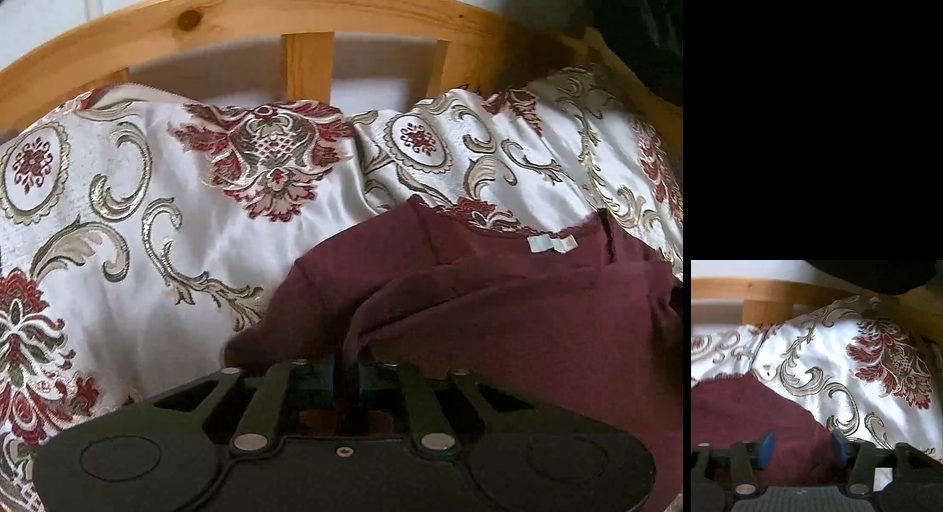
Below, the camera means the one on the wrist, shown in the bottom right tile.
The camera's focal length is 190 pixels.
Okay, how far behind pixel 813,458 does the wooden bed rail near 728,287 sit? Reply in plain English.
7.8 in behind.
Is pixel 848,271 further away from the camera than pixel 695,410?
yes
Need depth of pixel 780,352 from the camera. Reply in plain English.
Looks like 12.8 in.
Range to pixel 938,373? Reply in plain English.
About 11.3 in from the camera.
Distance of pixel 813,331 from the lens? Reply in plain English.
Somewhere near 13.6 in.
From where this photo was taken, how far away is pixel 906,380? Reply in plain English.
Pixel 906,380 sits about 10.6 in away.
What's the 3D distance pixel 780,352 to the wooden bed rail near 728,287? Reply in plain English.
Around 9.2 in, point to point.
